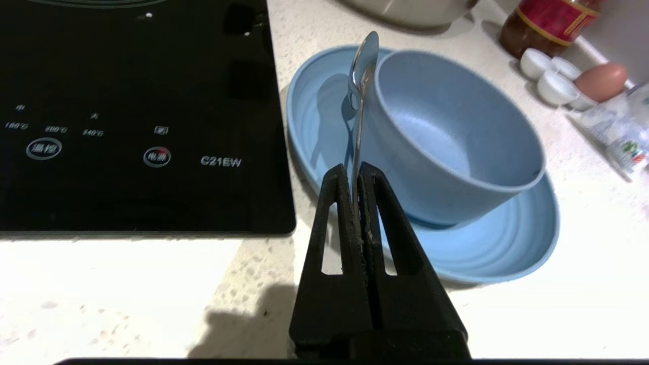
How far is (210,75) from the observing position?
21.9 cm

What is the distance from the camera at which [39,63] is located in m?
0.185

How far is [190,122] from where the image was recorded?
19.1 cm

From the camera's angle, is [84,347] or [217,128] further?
[217,128]

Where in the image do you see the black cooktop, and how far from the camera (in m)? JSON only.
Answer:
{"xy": [132, 116], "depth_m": 0.182}

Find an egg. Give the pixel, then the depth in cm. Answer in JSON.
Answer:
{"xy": [600, 81], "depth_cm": 35.8}

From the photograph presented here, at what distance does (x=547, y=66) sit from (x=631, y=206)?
18.7 centimetres

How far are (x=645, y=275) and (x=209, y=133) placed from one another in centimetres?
32.7

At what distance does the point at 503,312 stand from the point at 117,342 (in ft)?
0.636

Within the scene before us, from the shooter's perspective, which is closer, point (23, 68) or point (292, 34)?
point (23, 68)

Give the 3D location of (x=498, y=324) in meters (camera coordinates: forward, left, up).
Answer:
(0.182, -0.098, -0.076)

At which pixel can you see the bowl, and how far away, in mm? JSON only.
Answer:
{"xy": [456, 147], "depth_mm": 251}

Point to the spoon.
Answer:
(361,85)

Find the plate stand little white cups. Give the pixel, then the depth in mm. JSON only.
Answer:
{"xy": [545, 76], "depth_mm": 369}

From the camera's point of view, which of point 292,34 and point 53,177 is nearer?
point 53,177

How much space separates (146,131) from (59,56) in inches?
2.95

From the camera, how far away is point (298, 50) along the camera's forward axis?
28.1cm

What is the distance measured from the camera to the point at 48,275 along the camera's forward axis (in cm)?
13.1

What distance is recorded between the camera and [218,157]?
183 mm

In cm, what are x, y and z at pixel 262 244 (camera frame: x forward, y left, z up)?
(16.5, 3.1, -2.8)

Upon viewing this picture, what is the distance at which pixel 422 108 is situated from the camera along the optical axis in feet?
0.826

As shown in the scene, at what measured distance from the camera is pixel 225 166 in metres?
0.181

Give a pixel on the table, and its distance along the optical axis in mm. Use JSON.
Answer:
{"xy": [127, 288], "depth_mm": 136}
